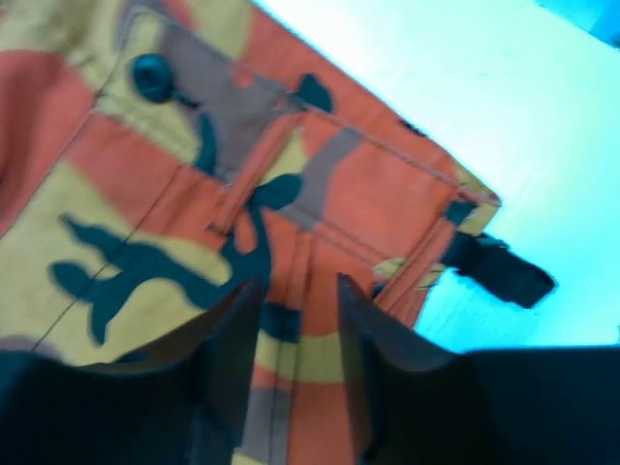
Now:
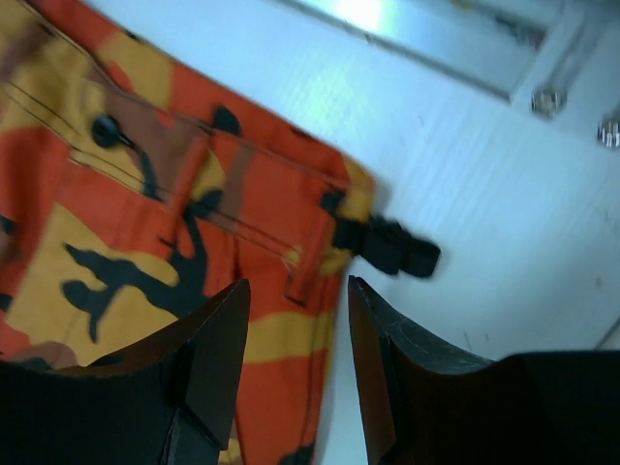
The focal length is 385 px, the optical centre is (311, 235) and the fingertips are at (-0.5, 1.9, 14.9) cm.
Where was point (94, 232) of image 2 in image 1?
[112, 204]
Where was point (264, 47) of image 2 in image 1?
out of view
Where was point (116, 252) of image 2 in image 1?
[143, 234]
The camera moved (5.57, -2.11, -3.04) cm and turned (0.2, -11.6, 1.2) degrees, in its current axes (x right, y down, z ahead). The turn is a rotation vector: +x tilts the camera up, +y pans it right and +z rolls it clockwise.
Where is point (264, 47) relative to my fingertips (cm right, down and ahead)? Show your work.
In image 1: out of view, so can't triangulate
Estimated depth ≈ 18.9 cm
Right of the camera = (x − centre x) × depth / focal length = (264 − 311) × 18.9 / 385 = -2.3 cm
Down from the camera = (y − centre y) × depth / focal length = (47 − 235) × 18.9 / 385 = -9.2 cm
From the fingertips = (right, down, depth) − fingertips = (-2.3, -9.2, 18.9) − (-0.5, 1.9, 14.9) = (-1.8, -11.1, 4.0) cm
Between the fingers? no
